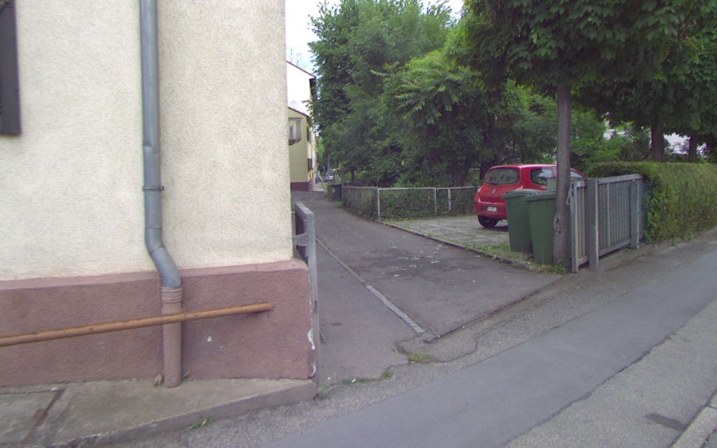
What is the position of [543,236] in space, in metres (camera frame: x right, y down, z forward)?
(2.73, 0.16, 8.02)

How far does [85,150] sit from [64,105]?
285mm

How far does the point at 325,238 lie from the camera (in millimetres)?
12893

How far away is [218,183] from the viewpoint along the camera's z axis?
336cm

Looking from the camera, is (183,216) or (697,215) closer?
(183,216)

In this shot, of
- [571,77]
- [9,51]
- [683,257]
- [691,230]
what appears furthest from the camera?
[691,230]

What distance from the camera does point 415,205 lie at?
1780 centimetres

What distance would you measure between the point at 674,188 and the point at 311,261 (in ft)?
21.9

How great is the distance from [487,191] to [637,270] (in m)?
5.06

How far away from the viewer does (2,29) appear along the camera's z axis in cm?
293

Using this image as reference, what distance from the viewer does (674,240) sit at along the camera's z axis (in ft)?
34.9

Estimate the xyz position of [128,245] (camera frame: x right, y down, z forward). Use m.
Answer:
(-1.42, 0.13, 3.27)

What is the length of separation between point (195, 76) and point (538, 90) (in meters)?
6.66

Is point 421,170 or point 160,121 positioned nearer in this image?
point 160,121

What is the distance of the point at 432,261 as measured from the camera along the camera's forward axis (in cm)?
886

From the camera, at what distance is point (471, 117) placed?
18331 mm

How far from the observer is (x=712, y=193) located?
41.4ft

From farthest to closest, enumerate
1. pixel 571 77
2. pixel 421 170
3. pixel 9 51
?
1. pixel 421 170
2. pixel 571 77
3. pixel 9 51

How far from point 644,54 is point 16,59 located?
698 cm

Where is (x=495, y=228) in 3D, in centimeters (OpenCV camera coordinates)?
(301, 10, 1201)

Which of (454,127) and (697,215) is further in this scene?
(454,127)

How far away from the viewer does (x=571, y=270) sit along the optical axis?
7.39 meters

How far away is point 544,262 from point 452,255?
1.81 meters
